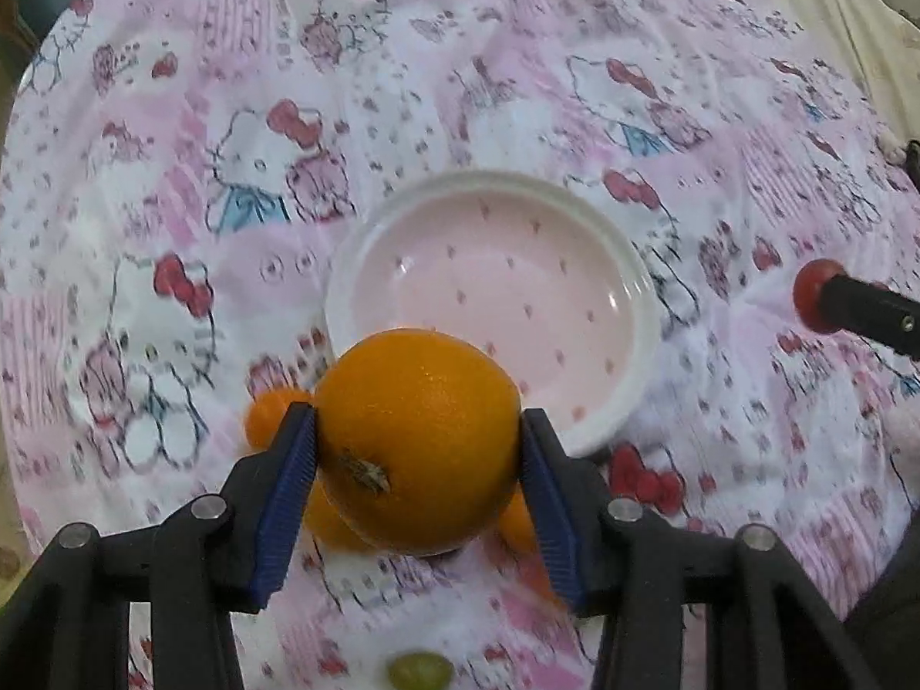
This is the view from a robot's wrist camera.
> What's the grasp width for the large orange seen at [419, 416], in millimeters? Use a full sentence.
The large orange seen at [419, 416] measures 49mm across.
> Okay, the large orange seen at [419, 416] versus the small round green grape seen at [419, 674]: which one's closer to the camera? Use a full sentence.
Comparing the large orange seen at [419, 416] with the small round green grape seen at [419, 674], the nearer to the camera is the large orange.
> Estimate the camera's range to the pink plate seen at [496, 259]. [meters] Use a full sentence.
Measured from the camera, the pink plate seen at [496, 259] is 0.317m away.
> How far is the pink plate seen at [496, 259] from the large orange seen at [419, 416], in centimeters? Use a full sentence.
The pink plate seen at [496, 259] and the large orange seen at [419, 416] sit about 22.6cm from each other.
